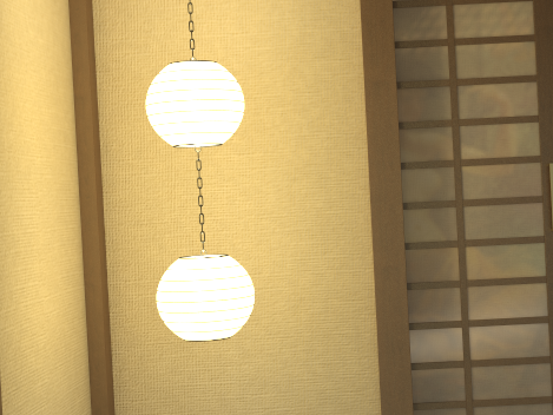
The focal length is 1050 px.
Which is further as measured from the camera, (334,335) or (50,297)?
(334,335)

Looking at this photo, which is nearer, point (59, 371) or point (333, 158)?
point (59, 371)

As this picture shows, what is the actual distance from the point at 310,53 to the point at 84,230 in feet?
4.04

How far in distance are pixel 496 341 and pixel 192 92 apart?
6.07 feet

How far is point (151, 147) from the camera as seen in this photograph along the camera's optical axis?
15.2 feet

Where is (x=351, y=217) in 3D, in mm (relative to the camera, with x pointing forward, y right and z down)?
(4543, 330, 44)

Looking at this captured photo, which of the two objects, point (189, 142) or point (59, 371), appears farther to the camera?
point (59, 371)

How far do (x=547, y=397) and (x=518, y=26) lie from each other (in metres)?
1.67

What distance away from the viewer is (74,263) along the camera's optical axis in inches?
175

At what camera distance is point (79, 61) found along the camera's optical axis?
4544 millimetres

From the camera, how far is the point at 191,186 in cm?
461

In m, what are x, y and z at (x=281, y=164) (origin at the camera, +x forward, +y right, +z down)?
(4.57, 0.02, -0.19)

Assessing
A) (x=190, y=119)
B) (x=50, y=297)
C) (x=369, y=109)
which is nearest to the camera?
(x=190, y=119)

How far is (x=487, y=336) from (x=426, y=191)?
0.71 metres

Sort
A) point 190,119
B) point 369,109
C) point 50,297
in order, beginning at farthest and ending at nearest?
point 369,109 → point 50,297 → point 190,119

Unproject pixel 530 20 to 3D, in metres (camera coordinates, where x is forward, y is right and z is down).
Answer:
(4.59, 1.13, -0.84)

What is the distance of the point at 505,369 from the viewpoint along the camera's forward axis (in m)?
4.62

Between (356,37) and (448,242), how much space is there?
99 cm

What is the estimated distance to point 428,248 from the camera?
4.64 meters

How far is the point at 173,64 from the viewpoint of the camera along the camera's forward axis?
3846 mm

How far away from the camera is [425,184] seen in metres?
4.64

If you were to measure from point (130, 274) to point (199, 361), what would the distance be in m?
0.49

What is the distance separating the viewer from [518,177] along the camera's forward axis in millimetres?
4603
